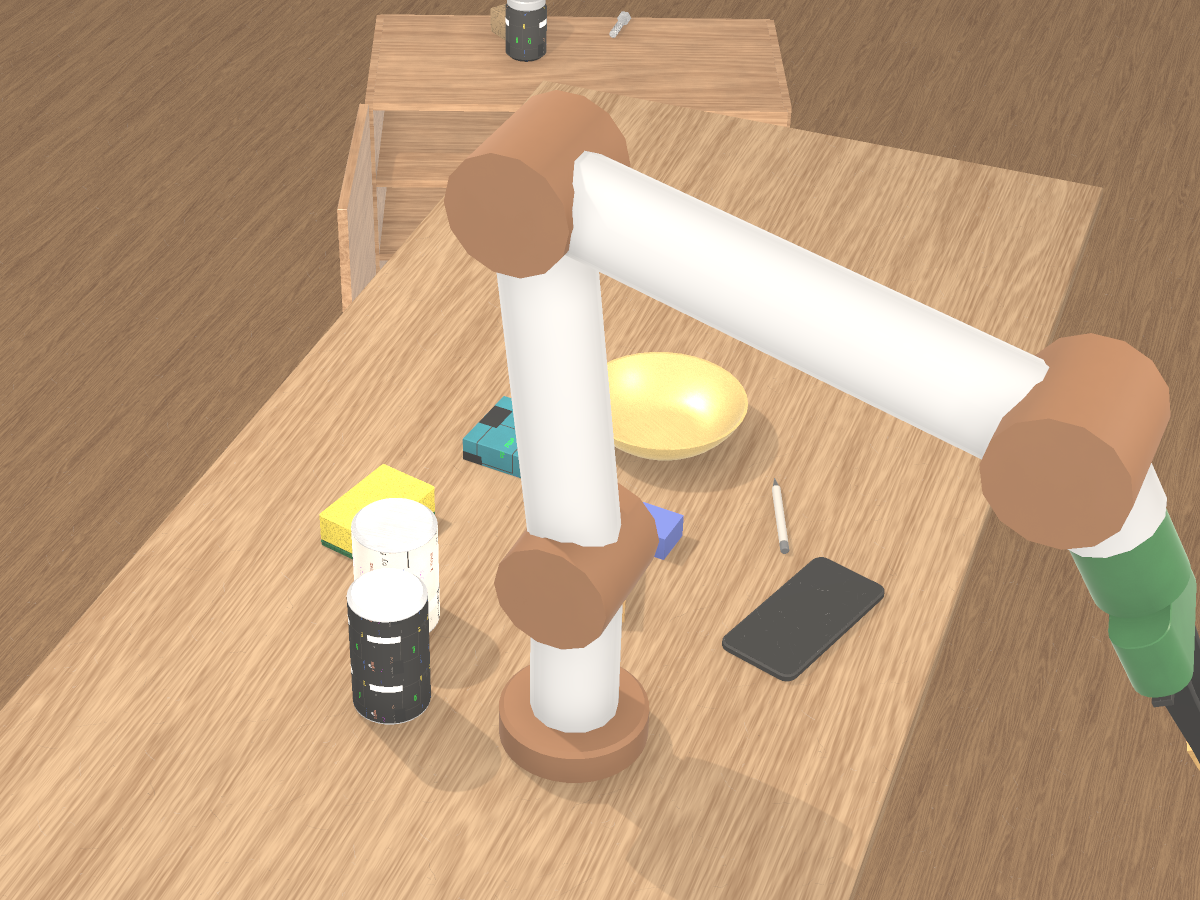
measured depth of the phone @ (803,618) = 1.90 m
depth reading for the pen @ (780,518) = 2.02 m
greater camera distance (the can @ (389,645), the surface at (380,473)) = The surface at (380,473)
the surface at (1171,105) or the bowl @ (672,405) farther away = The surface at (1171,105)
the surface at (1131,341) range from camera = 3.97 m
relative depth the surface at (401,12) wrt the surface at (217,618) = 3.12 m
the surface at (435,381) distance from viewpoint = 2.20 m
the surface at (1090,102) camera range = 4.73 m
